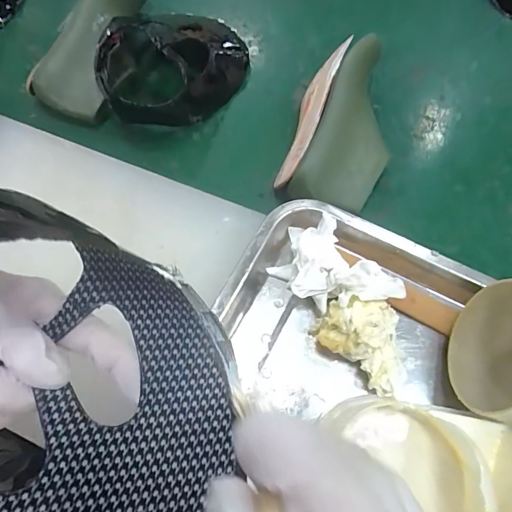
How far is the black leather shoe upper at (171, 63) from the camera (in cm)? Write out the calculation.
Edge pixels: (94, 67), (249, 67)
Actual span ~ 17.9 cm
Span in pixels = 249 - 94 = 155 px
Focal length ~ 400 px
Depth = focal length * actual span / span in pixels = 400 * 17.9 / 155 = 46.2 cm
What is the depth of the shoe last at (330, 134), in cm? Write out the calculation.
Edge pixels: (376, 35), (320, 200)
Actual span ~ 18.2 cm
Span in pixels = sqrt((376 - 320)**2 + (200 - 35)**2) = 174 px
Depth = focal length * actual span / span in pixels = 400 * 18.2 / 174 = 41.8 cm
